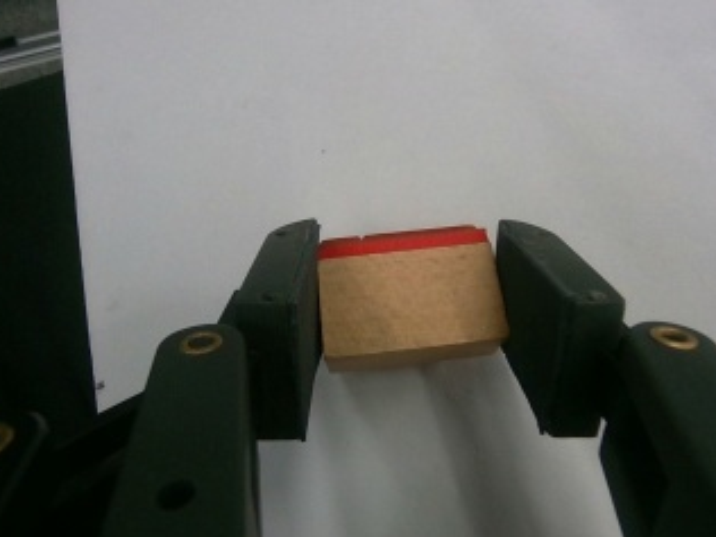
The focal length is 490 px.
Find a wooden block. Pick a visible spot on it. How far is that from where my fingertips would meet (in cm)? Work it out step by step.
Where the fingertips would meet: at (411, 300), depth ≈ 11.2 cm
Wooden block: at (411, 304), depth ≈ 9.5 cm
Forward = object depth − fingertip depth = 9.5 − 11.2 = -1.7 cm
Right of the fingertips ≈ -0.1 cm
Down from the fingertips ≈ 0.0 cm
Distance = √(forward² + right² + down²) = √((-1.7)² + (-0.1)² + 0.0²) = 1.7 cm
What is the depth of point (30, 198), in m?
0.238
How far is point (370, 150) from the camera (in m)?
0.138
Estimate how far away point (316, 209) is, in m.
0.131
